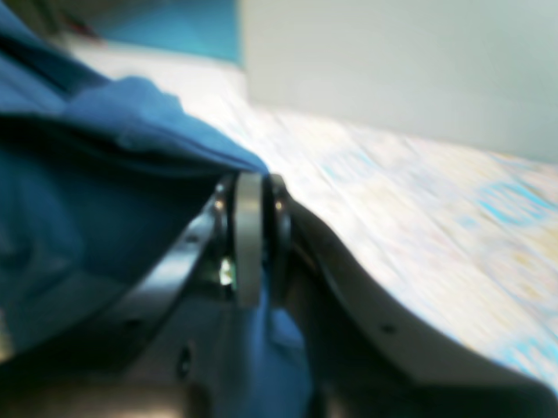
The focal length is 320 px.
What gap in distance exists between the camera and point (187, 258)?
0.07 metres

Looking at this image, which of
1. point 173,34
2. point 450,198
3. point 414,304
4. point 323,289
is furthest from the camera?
point 173,34

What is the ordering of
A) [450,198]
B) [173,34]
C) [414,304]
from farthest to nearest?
[173,34] > [450,198] > [414,304]

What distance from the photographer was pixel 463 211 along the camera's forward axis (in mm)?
485

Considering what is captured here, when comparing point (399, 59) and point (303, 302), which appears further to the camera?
point (399, 59)

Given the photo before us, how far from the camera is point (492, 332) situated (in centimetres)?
36.6

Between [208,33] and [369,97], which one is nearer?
[369,97]

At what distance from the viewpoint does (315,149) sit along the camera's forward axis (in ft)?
1.87

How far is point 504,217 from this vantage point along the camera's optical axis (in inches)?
18.83

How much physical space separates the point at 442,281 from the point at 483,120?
0.31 meters

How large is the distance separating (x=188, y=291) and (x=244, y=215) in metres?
0.03

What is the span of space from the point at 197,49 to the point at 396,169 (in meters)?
0.61

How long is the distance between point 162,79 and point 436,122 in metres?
0.59

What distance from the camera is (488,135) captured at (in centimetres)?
57.2

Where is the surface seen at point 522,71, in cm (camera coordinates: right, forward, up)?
(35.3, 48.9, 20.2)

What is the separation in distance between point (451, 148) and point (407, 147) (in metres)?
0.08

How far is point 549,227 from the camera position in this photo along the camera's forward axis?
467mm

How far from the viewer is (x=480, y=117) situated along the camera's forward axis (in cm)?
55.4

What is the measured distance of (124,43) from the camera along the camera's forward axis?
0.85m

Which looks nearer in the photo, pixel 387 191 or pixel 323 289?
pixel 323 289

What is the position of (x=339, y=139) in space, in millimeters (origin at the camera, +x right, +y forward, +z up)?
(109, 591, 128)

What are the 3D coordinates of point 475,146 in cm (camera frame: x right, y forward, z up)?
(34.5, 58.9, 11.2)

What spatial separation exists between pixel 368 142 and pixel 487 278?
0.945ft
